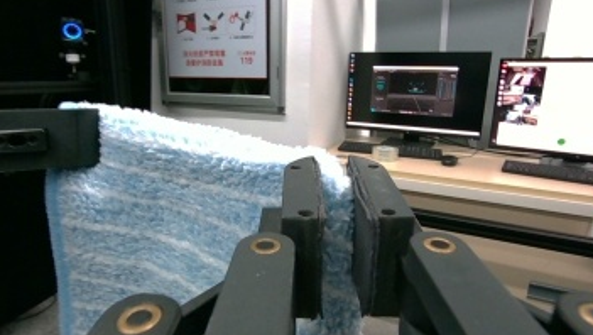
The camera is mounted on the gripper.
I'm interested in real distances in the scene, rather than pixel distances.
(1) Find the distance between the spot at pixel (174, 237) and the spot at pixel (31, 112).
Solution: ~74 mm
(2) Find the distance between the spot at pixel (460, 127) and the spot at pixel (399, 207).
Solution: ~1643 mm
(3) Find the distance between the spot at pixel (156, 134) and the spot at pixel (507, 215).
Solution: ~1274 mm
(4) farther from camera: the spot at pixel (156, 134) or the spot at pixel (460, 127)?
Solution: the spot at pixel (460, 127)
(5) In this picture, how far from the camera is the spot at pixel (31, 112)?
Solution: ~142 mm
(6) What distance is the spot at pixel (401, 154) from the camera at?
Solution: ~1522 mm
(7) Looking at this photo, what's the depth of the spot at pixel (507, 215)?
Solution: ~1175 mm
(8) Which is farther away in this picture, the spot at pixel (399, 207) or the spot at pixel (174, 237)?
Solution: the spot at pixel (174, 237)
